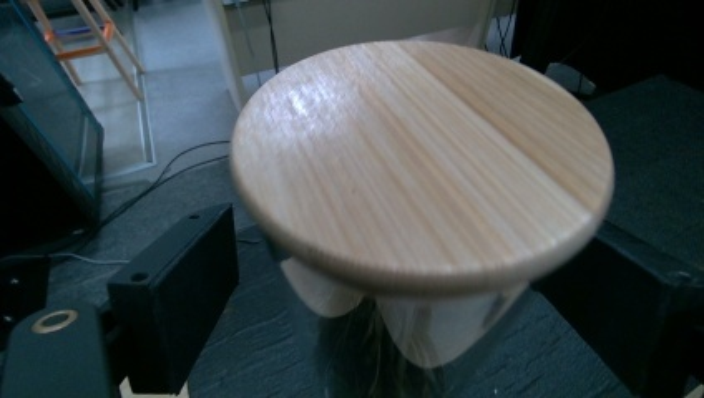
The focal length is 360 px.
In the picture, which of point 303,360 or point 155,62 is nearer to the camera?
point 303,360

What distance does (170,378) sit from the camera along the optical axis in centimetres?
7.2

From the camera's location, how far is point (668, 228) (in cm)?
48.5

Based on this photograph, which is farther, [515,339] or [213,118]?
[213,118]

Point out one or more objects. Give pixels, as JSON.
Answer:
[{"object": "jar", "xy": [415, 324]}]

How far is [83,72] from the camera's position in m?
2.140

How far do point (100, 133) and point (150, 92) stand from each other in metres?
0.468

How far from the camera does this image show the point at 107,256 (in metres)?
1.238

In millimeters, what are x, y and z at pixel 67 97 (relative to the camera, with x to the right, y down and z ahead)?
(-1095, -394, 1381)

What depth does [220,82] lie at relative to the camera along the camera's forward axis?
6.651ft

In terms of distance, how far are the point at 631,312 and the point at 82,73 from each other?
9.033 ft

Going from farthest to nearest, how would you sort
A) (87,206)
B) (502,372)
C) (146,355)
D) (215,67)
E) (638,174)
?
(215,67), (87,206), (638,174), (502,372), (146,355)

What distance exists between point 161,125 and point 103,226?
2.091ft

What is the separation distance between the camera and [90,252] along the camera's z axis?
4.103 ft

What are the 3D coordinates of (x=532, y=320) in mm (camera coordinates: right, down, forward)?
(216, 145, 423)

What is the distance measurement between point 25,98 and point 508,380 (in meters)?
1.438

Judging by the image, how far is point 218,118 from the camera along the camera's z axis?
70.53 inches

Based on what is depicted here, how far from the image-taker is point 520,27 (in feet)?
4.783
